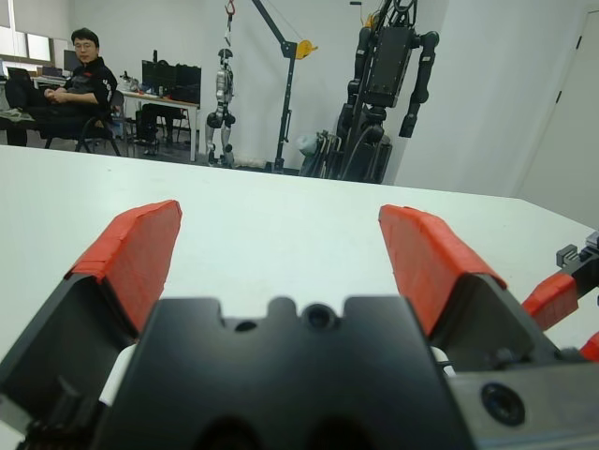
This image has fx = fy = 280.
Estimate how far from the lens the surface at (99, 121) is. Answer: It's about 244.4 cm away.
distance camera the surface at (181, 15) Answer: About 329.1 cm.
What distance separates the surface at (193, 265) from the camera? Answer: 32.2 cm.
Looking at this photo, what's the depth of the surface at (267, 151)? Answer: The camera is 315.9 cm from the surface at (267, 151).
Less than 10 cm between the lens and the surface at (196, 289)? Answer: no
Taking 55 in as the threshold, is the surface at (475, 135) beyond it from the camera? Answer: yes
